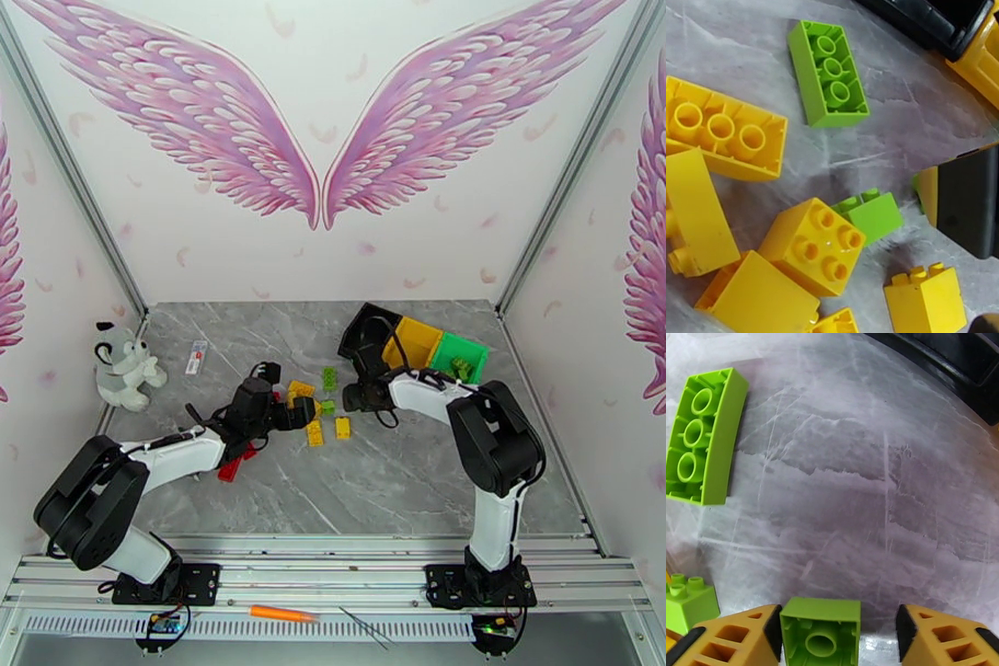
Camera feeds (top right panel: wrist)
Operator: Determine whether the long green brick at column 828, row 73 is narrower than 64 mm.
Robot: yes
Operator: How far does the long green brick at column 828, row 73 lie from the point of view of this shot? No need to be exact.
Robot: 8 in
